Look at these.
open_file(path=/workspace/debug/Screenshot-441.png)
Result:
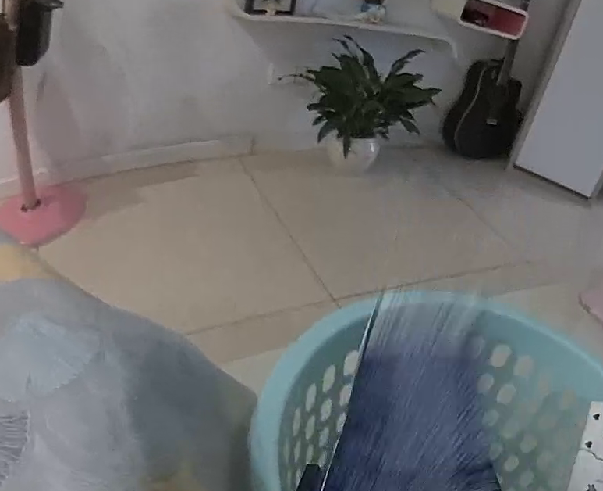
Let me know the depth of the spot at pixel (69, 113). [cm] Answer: 156.0 centimeters
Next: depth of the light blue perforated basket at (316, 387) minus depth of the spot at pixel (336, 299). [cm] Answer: -105.1 centimeters
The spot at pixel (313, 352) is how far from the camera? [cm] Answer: 26.4 centimeters
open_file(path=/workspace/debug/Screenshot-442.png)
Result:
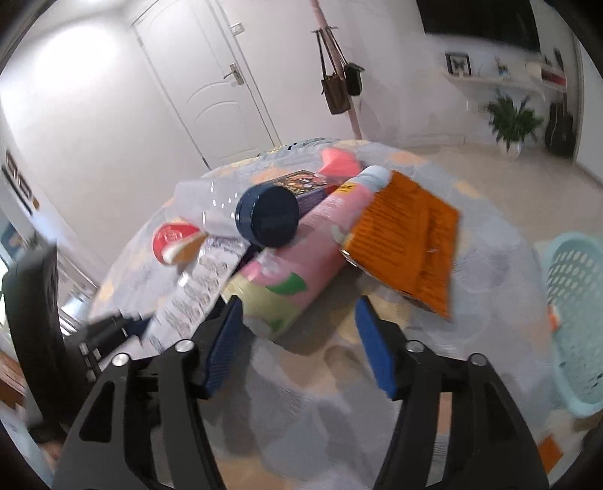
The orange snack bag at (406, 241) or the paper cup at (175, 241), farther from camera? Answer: the paper cup
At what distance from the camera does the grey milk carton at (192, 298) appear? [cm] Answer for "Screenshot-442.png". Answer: 16.4 centimeters
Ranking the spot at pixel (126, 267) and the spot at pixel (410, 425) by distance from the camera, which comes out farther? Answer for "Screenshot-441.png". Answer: the spot at pixel (126, 267)
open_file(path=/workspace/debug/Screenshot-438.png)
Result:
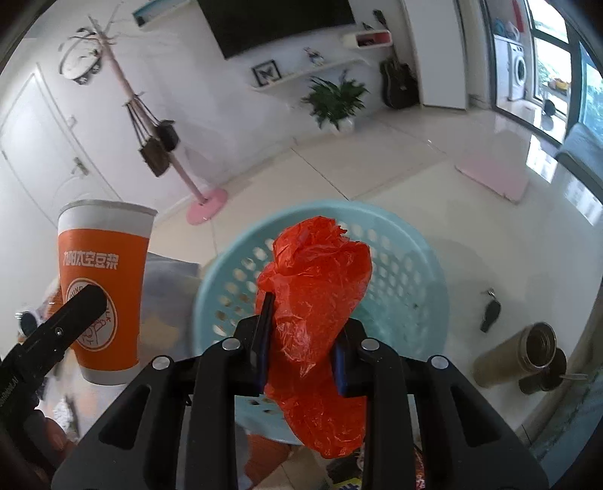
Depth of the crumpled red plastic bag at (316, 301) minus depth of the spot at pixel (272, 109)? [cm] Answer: -147.9 centimeters
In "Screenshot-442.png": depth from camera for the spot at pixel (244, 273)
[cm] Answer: 14.4 centimeters
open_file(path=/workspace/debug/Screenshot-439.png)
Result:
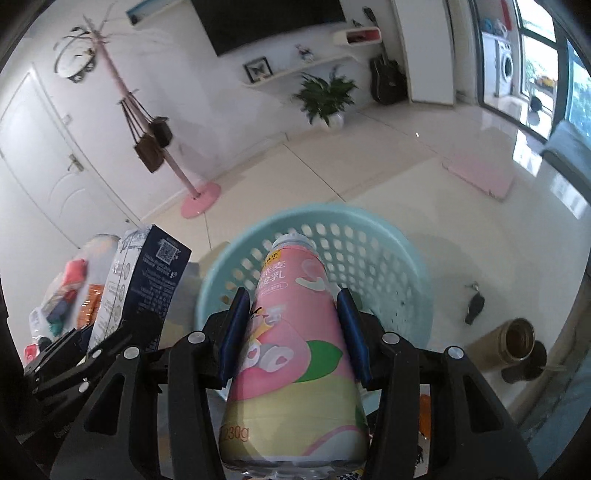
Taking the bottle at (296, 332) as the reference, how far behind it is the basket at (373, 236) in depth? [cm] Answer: 18.6 centimeters
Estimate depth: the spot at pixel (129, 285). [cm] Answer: 10.7 centimeters
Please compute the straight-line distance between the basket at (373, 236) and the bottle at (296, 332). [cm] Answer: 21.3 centimeters
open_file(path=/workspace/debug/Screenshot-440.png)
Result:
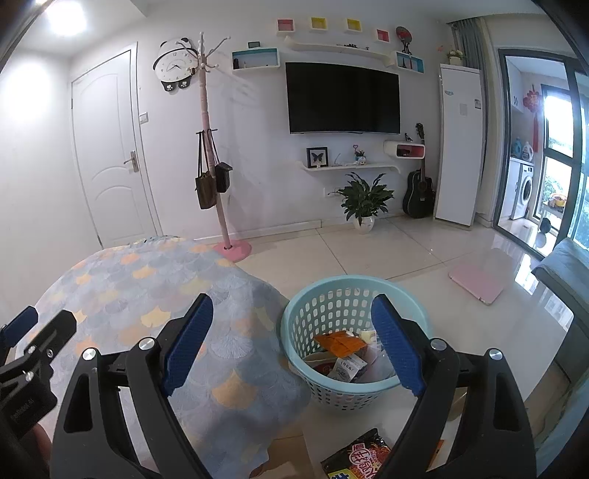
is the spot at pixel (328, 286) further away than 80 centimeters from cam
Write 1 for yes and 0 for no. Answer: 0
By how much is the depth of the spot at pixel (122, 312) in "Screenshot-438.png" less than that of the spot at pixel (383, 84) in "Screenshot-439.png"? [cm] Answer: 151.9 centimeters
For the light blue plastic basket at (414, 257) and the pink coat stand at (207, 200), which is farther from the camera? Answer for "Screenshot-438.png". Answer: the pink coat stand
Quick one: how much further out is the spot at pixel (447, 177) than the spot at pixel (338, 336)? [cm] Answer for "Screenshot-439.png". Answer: 49.4 centimeters
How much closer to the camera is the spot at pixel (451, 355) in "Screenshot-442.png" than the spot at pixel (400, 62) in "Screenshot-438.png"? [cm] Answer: 138.6 centimeters
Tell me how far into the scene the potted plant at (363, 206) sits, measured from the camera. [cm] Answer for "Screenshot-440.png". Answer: 182.0 centimeters
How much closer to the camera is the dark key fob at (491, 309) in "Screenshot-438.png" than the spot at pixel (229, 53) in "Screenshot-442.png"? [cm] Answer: 92.7 centimeters
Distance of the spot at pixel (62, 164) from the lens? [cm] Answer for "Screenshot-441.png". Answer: 164.5 centimeters
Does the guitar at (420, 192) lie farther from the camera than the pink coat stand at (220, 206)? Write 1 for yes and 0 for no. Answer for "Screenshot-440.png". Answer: 1
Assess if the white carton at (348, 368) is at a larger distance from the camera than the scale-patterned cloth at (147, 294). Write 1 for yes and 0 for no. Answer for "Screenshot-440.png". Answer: 1
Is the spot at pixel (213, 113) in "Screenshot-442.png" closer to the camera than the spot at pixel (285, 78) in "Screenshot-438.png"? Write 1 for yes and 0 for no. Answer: 0
